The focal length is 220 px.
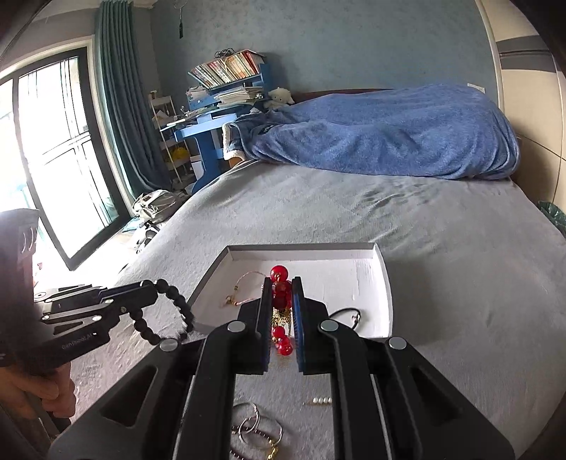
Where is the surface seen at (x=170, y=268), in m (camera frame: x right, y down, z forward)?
(-0.253, 0.082, 0.453)

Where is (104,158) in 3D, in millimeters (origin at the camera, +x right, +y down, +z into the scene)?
(-1627, -681, 1442)

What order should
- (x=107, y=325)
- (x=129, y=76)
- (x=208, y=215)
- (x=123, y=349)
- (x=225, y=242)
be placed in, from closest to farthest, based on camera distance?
(x=107, y=325) < (x=123, y=349) < (x=225, y=242) < (x=208, y=215) < (x=129, y=76)

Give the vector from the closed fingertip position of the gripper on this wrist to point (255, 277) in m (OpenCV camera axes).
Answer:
(-0.045, 0.047, 0.261)

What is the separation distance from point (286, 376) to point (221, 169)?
2051 millimetres

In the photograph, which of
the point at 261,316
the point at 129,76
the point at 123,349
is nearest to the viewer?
the point at 261,316

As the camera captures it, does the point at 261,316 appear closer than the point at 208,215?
Yes

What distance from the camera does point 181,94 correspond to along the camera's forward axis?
1.70 m

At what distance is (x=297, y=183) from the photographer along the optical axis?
760 mm

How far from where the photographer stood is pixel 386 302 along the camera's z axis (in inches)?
10.36

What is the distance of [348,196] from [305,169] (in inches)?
13.39

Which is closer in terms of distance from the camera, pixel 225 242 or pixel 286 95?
pixel 225 242

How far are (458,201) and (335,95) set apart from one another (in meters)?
0.85

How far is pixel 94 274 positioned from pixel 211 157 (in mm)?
1448

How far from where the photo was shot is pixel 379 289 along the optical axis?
30.9 centimetres

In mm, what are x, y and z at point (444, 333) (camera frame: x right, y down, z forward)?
(229, 141, 215)

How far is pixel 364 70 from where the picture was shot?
46.00 inches

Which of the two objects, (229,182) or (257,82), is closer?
(229,182)

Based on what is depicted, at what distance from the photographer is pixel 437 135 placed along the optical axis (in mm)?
632

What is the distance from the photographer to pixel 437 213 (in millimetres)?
455

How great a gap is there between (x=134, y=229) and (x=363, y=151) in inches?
68.23

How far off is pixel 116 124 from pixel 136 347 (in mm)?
1926

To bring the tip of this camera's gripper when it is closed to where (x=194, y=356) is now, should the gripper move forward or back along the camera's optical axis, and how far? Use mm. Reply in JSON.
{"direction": "back", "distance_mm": 64}

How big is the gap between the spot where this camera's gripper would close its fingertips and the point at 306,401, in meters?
0.17

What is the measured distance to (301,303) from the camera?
0.09 m

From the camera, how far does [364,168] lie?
80.3cm

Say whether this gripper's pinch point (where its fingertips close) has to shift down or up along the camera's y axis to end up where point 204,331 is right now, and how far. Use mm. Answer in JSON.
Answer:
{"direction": "down", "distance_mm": 109}
